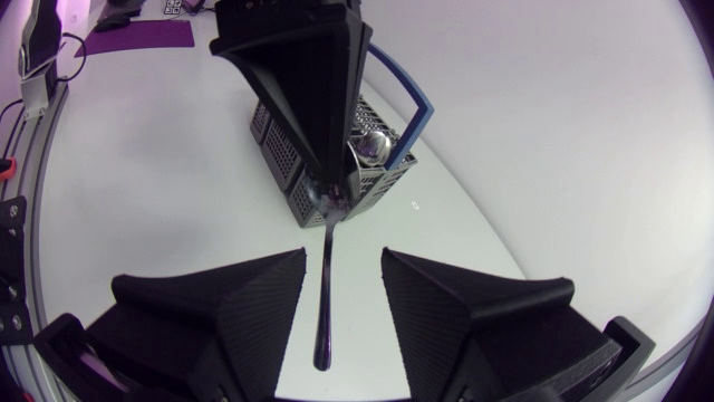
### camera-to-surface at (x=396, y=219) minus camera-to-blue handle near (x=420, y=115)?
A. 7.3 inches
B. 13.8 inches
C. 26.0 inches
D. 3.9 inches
A. 7.3 inches

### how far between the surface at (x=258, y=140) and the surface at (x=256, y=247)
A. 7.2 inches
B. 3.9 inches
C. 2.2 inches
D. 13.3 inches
A. 7.2 inches

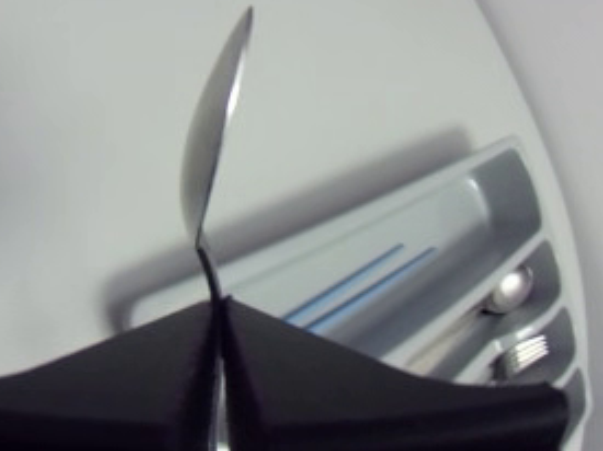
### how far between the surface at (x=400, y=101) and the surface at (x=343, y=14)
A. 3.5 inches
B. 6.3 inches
A. 3.5 inches

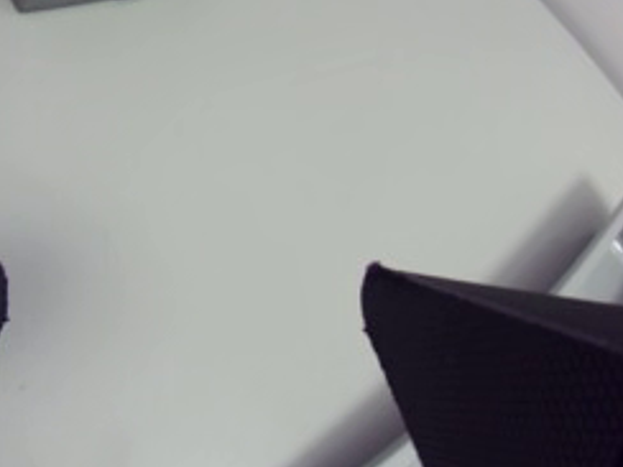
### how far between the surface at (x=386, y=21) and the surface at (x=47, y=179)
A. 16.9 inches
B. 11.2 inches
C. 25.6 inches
B. 11.2 inches

